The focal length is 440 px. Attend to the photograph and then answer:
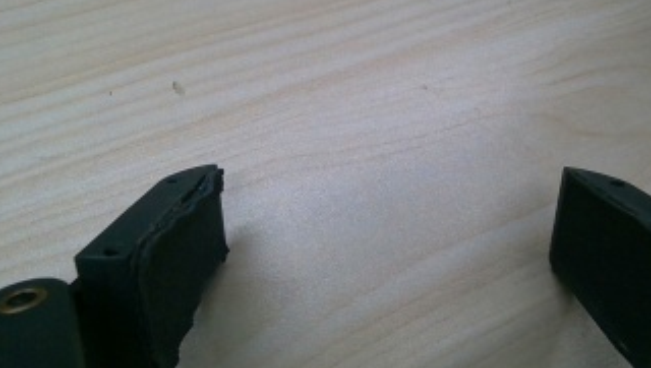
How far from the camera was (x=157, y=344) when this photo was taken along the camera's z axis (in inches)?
2.75

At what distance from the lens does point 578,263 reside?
80 millimetres

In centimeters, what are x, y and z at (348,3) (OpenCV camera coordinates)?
(0.8, -5.9, 14.1)

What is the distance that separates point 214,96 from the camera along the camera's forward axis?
12.6 centimetres

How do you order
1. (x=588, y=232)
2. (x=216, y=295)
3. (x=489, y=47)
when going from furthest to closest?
1. (x=489, y=47)
2. (x=216, y=295)
3. (x=588, y=232)

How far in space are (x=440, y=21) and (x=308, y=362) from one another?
0.349 feet

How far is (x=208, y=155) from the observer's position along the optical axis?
11.7 centimetres

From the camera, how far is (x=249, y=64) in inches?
5.15

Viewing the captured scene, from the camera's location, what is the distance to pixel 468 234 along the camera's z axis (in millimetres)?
105

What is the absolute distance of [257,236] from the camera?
10.7 centimetres

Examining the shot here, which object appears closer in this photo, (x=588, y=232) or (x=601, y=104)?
(x=588, y=232)

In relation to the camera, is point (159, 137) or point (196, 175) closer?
point (196, 175)

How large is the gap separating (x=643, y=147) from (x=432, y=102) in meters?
0.058

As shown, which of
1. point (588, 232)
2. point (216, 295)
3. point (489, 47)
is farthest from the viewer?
point (489, 47)

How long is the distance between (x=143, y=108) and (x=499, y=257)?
10.2 centimetres

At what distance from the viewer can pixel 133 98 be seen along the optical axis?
0.126 metres

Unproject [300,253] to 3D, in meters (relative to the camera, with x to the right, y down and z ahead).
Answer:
(-0.006, 0.016, 0.105)

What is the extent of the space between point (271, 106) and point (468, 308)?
0.073m

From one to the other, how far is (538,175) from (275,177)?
6.8 cm

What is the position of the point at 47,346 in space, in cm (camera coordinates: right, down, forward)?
(-3.4, 2.0, 5.7)

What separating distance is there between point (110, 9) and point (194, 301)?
109mm

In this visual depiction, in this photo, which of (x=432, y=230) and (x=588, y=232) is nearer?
(x=588, y=232)

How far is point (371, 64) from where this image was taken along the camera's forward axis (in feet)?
0.425
